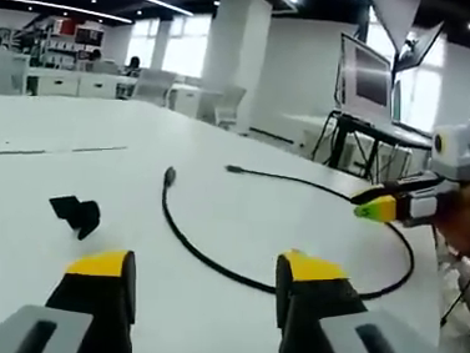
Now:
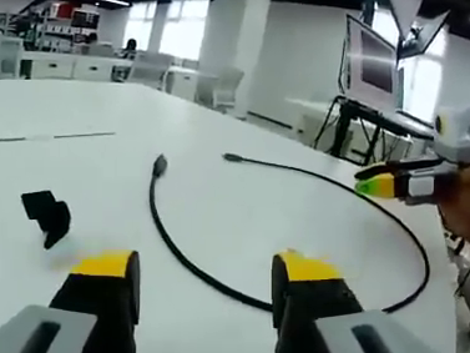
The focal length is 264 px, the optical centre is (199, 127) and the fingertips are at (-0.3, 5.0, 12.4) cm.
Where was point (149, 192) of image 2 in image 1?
[162, 199]
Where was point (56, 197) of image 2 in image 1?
[80, 201]
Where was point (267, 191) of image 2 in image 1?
[269, 199]
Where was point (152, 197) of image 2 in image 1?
[165, 203]
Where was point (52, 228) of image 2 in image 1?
[83, 225]
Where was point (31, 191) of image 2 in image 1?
[58, 196]
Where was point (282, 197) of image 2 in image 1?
[283, 205]
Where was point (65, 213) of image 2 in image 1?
[93, 212]
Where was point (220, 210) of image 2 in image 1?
[226, 214]
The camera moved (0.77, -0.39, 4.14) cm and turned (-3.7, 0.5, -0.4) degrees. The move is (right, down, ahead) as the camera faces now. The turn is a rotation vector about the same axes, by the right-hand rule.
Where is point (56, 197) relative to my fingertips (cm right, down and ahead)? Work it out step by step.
Same point in image 1: (80, 201)
Lens distortion: too large to triangulate
Estimated depth ≈ 24.0 cm
Right of the camera ≈ -15.0 cm
Down from the camera ≈ 7.4 cm
Offset = (right, down, depth) − fingertips = (-15.0, 7.4, 24.0) − (-0.3, 5.0, 12.4) = (-14.7, 2.4, 11.6) cm
Between the fingers? no
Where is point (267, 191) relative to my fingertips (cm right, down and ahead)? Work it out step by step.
Same point in image 1: (269, 199)
Lens distortion: too large to triangulate
Estimated depth ≈ 36.0 cm
Right of the camera ≈ 9.7 cm
Down from the camera ≈ 9.2 cm
Offset = (right, down, depth) − fingertips = (9.7, 9.2, 36.0) − (-0.3, 5.0, 12.4) = (10.0, 4.2, 23.6) cm
Between the fingers? no
